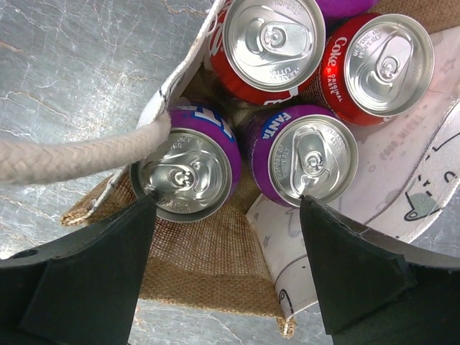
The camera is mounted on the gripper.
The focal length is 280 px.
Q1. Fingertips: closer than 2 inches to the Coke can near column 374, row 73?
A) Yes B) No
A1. B) No

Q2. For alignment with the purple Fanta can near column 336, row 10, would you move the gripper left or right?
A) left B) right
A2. B) right

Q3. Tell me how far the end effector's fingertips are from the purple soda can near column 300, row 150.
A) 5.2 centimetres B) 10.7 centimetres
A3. A) 5.2 centimetres

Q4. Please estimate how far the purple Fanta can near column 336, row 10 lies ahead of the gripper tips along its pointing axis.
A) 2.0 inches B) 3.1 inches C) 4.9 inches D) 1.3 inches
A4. B) 3.1 inches

